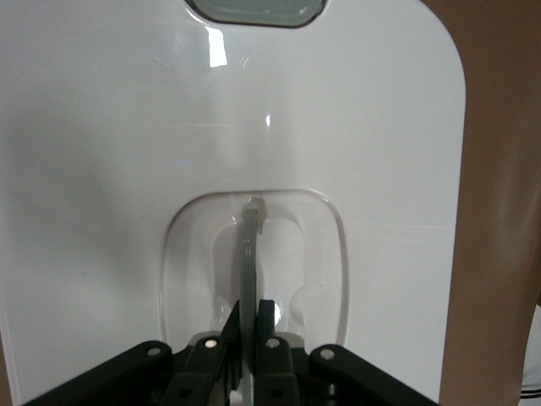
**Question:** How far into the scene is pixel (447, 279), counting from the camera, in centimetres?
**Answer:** Close to 20 cm.

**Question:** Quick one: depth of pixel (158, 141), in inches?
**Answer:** Estimated at 6 in.

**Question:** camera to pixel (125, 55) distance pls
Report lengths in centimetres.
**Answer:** 14 cm.

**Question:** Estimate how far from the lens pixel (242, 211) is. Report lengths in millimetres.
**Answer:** 167 mm or so.

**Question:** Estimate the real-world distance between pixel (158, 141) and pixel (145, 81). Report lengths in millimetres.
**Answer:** It's about 27 mm.

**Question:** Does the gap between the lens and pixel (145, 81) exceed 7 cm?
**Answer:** yes

